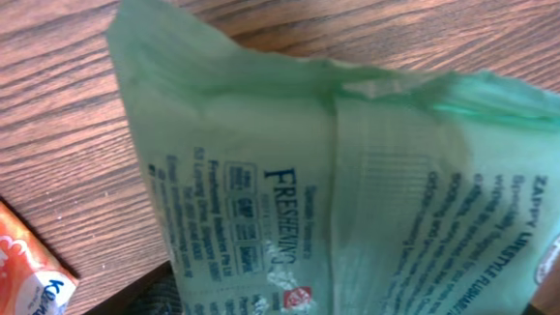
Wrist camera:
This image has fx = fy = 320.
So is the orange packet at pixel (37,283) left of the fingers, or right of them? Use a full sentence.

With respect to the fingers, the orange packet at pixel (37,283) is located on the left.

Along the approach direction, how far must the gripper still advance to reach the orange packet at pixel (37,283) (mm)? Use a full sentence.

The approach depth from the fingertips to the orange packet at pixel (37,283) is about 41 mm.

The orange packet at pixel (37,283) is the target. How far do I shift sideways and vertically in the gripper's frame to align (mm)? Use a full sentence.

The alignment correction needed for the orange packet at pixel (37,283) in the end effector's frame is 134 mm left and 47 mm down.

